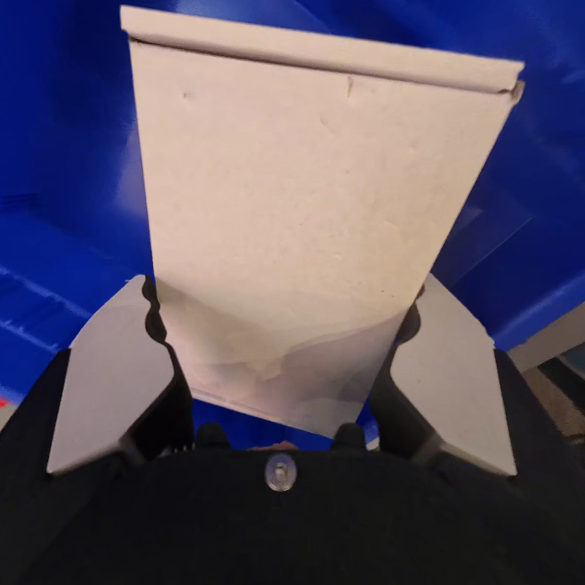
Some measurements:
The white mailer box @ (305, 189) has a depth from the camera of 8.3 cm.
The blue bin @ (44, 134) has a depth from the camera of 14.6 cm.
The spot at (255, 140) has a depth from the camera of 7.7 cm.
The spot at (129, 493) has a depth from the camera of 4.6 cm.
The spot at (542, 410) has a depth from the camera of 6.6 cm.
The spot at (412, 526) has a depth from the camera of 4.4 cm.
